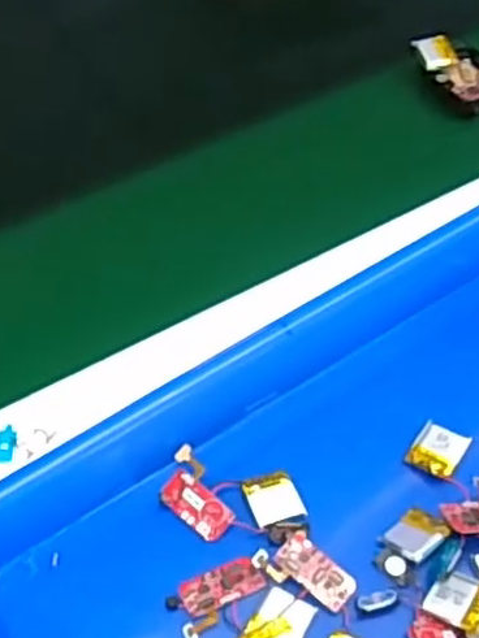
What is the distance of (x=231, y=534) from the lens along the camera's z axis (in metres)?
0.317

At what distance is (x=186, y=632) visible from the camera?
11.49 inches

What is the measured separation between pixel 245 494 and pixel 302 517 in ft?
0.080

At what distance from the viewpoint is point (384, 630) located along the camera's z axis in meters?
0.294

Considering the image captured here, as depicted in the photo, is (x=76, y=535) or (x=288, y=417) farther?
(x=288, y=417)

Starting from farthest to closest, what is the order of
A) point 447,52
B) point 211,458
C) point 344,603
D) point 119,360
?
point 447,52 → point 119,360 → point 211,458 → point 344,603

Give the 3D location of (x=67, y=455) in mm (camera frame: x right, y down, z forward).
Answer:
(-64, 51, 314)

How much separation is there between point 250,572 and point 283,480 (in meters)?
0.041

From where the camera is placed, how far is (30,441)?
347 millimetres

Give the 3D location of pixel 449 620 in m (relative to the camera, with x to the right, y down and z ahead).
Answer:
(0.074, 0.106, 0.292)

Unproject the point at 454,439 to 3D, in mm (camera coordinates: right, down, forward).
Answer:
(86, 48, 338)

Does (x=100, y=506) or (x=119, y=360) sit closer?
(x=100, y=506)

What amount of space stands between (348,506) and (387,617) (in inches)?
1.87

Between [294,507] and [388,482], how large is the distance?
0.042 metres

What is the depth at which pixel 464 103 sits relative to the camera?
0.472 m

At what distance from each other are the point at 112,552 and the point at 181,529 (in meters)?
0.027

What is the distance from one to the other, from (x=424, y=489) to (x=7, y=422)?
0.172m

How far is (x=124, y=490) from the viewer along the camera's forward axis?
326 mm

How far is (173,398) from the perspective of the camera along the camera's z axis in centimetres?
33.1

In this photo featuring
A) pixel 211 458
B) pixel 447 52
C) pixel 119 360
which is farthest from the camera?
pixel 447 52

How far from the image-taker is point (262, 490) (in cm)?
32.7

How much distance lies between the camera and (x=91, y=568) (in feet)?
1.020
